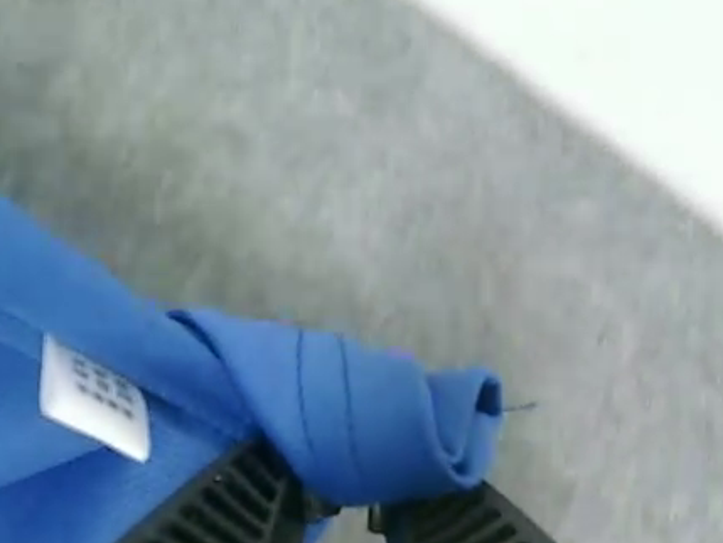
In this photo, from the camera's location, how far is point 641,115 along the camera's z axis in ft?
1.13

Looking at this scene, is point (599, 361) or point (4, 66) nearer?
point (4, 66)

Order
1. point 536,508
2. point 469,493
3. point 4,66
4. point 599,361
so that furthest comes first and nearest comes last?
point 599,361 → point 536,508 → point 4,66 → point 469,493

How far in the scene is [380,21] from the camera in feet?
1.00

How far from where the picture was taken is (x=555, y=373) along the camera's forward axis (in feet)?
0.95

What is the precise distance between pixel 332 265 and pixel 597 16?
164 millimetres

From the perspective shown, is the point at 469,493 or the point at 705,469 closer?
the point at 469,493

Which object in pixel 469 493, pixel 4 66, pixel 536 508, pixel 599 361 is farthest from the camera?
pixel 599 361

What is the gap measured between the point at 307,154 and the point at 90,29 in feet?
0.26

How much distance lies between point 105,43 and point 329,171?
0.268 feet

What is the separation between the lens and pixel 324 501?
0.12m

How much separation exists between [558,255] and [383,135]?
0.09 metres

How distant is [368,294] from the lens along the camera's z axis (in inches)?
10.39

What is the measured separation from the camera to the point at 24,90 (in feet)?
0.76

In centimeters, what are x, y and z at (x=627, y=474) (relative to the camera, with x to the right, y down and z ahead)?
(10.5, 8.0, 29.2)

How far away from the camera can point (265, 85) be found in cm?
27.1

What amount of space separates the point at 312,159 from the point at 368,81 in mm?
44

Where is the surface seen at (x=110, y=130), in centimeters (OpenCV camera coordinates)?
(-7.7, -4.3, 24.1)

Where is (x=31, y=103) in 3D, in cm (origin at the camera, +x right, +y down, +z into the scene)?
(-9.7, -4.9, 23.3)

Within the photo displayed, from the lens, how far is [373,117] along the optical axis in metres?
0.29

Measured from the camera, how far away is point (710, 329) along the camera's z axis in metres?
0.34

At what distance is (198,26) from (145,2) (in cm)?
1.8
